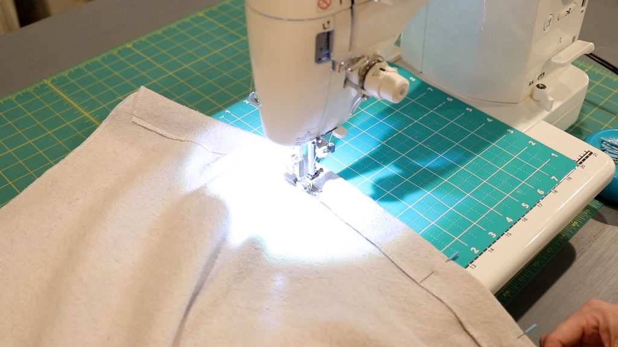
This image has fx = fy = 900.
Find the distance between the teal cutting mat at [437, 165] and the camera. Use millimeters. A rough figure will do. 862 millimeters
